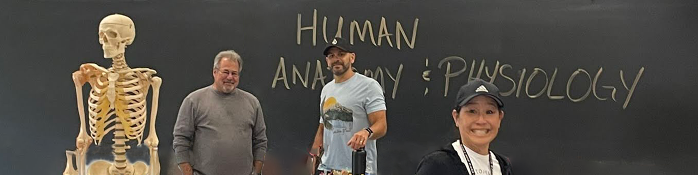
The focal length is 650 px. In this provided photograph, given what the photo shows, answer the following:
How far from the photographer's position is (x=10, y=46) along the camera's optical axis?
436cm

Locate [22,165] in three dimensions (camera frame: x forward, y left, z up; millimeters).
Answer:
(4461, 2234, -534)

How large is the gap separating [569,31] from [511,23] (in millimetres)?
368

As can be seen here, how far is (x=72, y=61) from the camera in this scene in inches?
172

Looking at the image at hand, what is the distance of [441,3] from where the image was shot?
4.23 m

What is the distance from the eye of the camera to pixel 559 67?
4188mm

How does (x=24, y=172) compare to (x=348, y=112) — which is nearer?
(x=348, y=112)

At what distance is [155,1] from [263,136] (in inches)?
59.9

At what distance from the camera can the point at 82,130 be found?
3191 mm

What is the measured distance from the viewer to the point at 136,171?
333cm

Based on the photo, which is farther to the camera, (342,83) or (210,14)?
(210,14)

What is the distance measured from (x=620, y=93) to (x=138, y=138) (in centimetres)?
295

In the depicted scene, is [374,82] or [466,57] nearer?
[374,82]

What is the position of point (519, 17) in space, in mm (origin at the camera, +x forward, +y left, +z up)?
(4184, -1096, 450)

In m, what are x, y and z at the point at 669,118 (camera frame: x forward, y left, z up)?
(4.15, -2.04, -0.20)

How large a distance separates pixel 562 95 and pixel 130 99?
2.65 meters

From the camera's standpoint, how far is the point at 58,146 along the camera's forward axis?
4.43 metres

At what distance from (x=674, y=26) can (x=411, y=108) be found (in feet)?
5.71

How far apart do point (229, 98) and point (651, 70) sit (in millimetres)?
2680

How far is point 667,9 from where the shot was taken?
13.5 feet

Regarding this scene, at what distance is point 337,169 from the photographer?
3404mm
